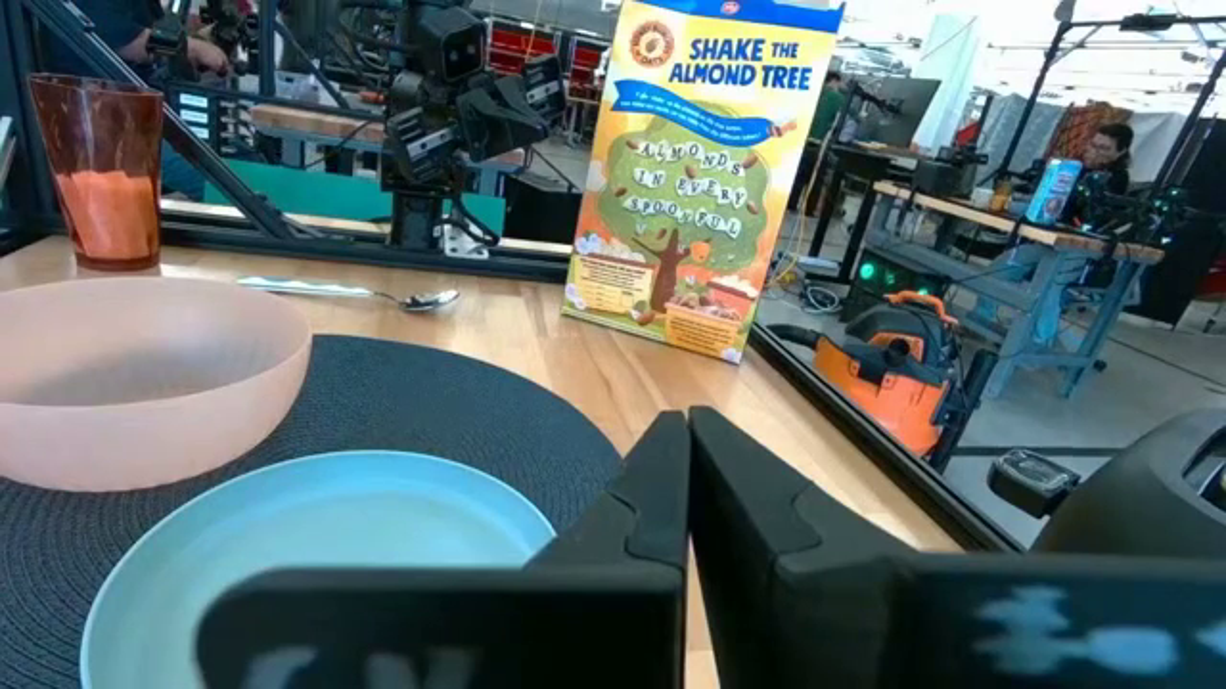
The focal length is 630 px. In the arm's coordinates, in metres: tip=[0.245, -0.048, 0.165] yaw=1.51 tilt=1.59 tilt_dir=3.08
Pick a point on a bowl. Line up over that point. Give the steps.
Bowl: pixel (156, 366)
Where the gripper would land: below the picture
Gap right in the picture ≈ -0.273 m
Gap up in the picture ≈ 0.266 m
Picture right, in the arm's axes = (cos(yaw), sin(yaw)) = (cos(1.51), sin(1.51)) = (0.061, 0.998)
Picture up, in the arm's axes = (-sin(yaw), cos(yaw)) = (-0.998, 0.061)
Move = gap right * picture right + gap up * picture up = -0.273 * (0.061, 0.998) + 0.266 * (-0.998, 0.061) = (-0.282, -0.256) m
Target = tip + move = (0.245, -0.048) + (-0.282, -0.256) = (-0.037, -0.304) m
Length of the move = sqrt((-0.282)^2 + (-0.256)^2) = 0.381 m
Lined up already (within 0.02 m)? 0.381 >= 0.02, so no
